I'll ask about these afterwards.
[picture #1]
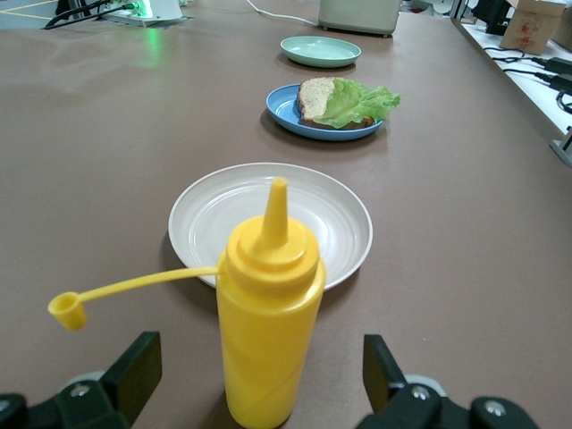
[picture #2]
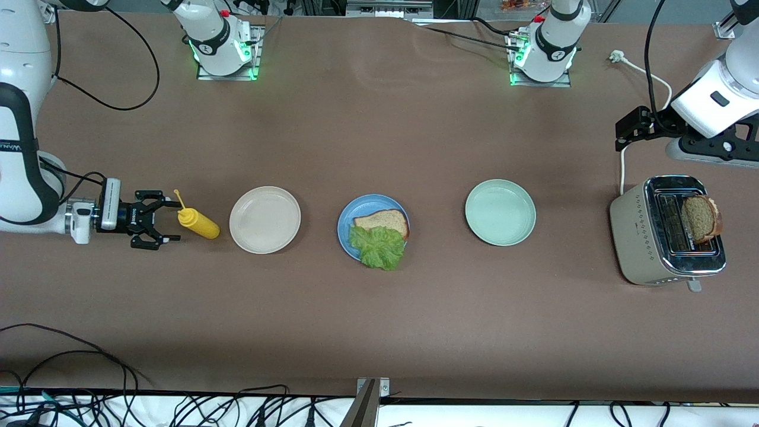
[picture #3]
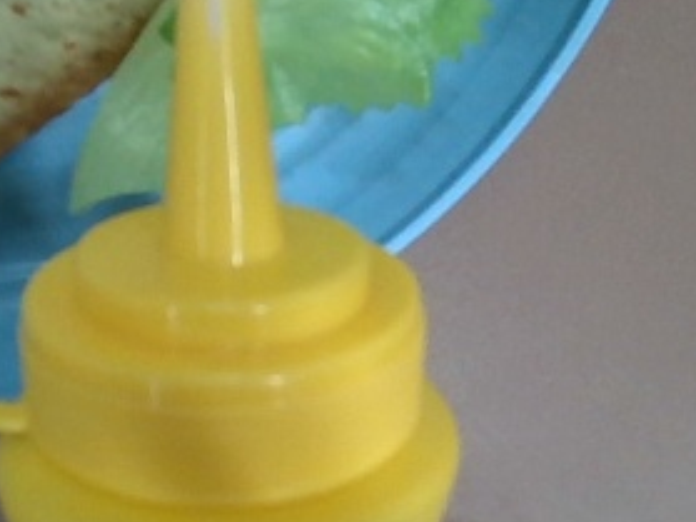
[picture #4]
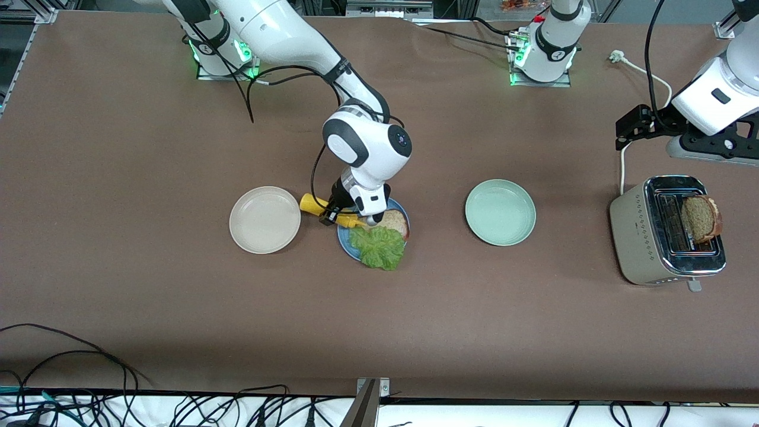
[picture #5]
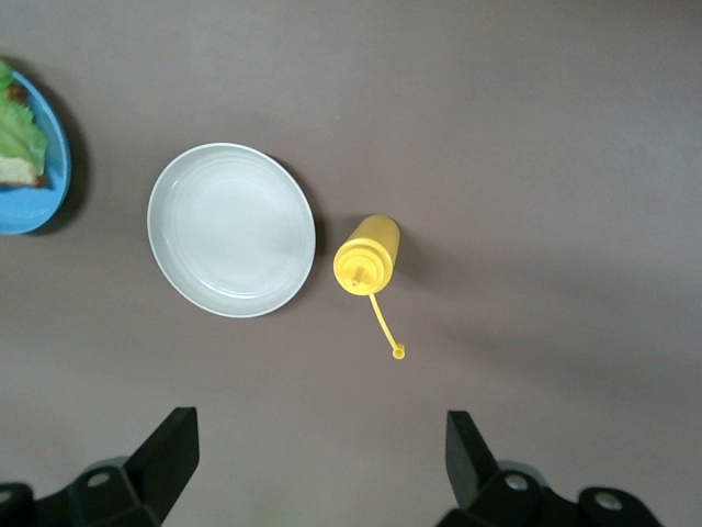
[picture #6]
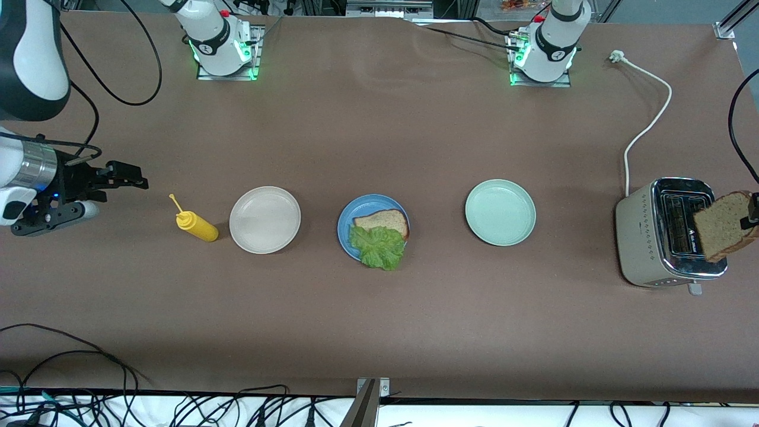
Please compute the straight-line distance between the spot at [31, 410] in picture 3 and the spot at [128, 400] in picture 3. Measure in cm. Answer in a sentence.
As the crow flies, the spot at [31, 410] in picture 3 to the spot at [128, 400] in picture 3 is 1.4 cm.

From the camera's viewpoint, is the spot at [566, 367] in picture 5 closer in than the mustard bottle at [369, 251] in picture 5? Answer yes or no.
no

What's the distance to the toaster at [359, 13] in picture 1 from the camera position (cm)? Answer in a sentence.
The toaster at [359, 13] in picture 1 sits 106.0 cm from the camera.

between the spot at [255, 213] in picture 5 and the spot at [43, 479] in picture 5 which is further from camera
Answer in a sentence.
Of the spot at [255, 213] in picture 5 and the spot at [43, 479] in picture 5, the camera is farther from the spot at [43, 479] in picture 5.

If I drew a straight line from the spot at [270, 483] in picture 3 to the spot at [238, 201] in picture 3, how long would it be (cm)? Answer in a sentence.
The estimated distance from the spot at [238, 201] in picture 3 to the spot at [270, 483] in picture 3 is 2.5 cm.

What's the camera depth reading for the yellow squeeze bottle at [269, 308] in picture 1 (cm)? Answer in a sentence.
The depth of the yellow squeeze bottle at [269, 308] in picture 1 is 13.0 cm.

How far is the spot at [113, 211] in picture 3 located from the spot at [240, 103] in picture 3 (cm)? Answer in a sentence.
distance from the spot at [113, 211] in picture 3 to the spot at [240, 103] in picture 3 is roughly 8.4 cm

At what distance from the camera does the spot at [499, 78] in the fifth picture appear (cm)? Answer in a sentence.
The range from the camera to the spot at [499, 78] in the fifth picture is 40.8 cm.

